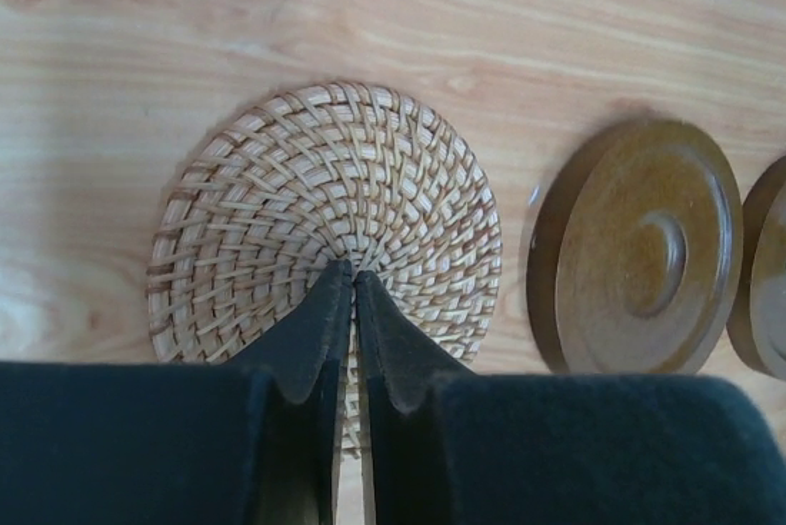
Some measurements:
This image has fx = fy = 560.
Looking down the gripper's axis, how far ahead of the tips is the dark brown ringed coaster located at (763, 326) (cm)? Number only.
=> 4.5
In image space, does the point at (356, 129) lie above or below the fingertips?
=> above
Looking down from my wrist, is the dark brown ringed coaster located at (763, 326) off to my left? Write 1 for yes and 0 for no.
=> 0
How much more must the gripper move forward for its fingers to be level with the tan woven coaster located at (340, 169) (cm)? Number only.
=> 1.9
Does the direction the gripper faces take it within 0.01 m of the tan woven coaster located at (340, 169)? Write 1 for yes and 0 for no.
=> 0
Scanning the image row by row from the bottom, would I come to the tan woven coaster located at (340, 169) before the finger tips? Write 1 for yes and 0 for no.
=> 0
